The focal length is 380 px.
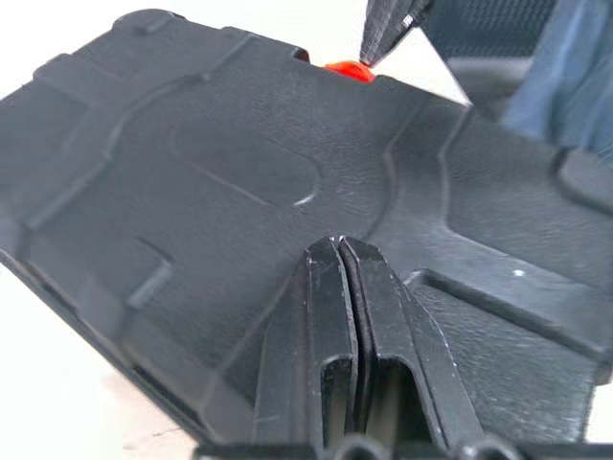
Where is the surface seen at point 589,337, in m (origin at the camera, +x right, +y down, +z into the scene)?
(0.072, 0.027, 0.095)

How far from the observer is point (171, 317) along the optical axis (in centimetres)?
11.0

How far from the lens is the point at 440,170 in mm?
129

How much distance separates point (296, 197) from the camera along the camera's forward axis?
127 millimetres

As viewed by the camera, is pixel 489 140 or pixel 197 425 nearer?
pixel 197 425

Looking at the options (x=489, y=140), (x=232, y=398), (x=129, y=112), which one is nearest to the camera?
(x=232, y=398)

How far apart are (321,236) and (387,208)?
0.078 ft

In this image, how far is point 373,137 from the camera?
141mm

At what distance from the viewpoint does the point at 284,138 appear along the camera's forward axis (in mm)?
144

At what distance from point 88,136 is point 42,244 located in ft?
0.167

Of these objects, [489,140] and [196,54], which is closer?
[489,140]

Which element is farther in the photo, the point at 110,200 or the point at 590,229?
the point at 110,200

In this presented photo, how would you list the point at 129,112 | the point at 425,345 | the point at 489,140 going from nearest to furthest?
the point at 425,345 < the point at 489,140 < the point at 129,112

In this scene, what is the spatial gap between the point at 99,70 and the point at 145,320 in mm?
133

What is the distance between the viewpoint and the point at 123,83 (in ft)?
0.561

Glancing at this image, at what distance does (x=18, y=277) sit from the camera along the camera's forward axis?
5.25 inches

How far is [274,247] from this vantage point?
0.117 metres

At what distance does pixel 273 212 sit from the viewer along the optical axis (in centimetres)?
12.5

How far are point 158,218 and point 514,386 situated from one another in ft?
0.394

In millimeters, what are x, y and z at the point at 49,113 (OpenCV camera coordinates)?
(-114, -52, 164)

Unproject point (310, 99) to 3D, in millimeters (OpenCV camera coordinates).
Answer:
(1, -54, 155)

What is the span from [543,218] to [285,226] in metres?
0.092
